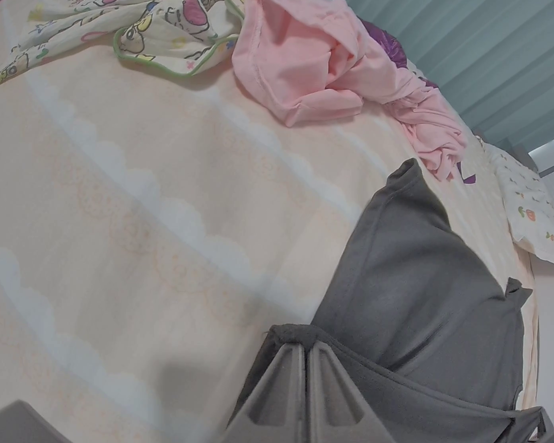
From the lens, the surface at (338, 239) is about 5.2 inches away.
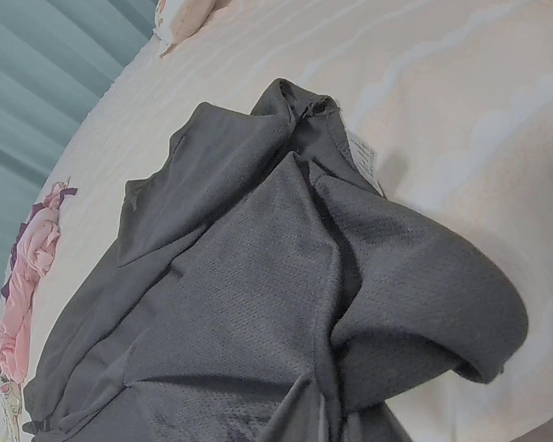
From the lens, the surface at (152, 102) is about 16.4 inches away.
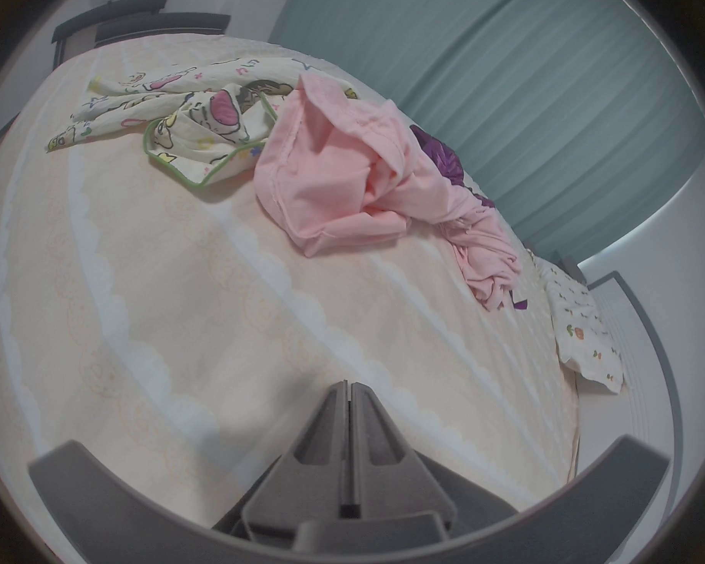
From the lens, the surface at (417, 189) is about 5.6 inches away.
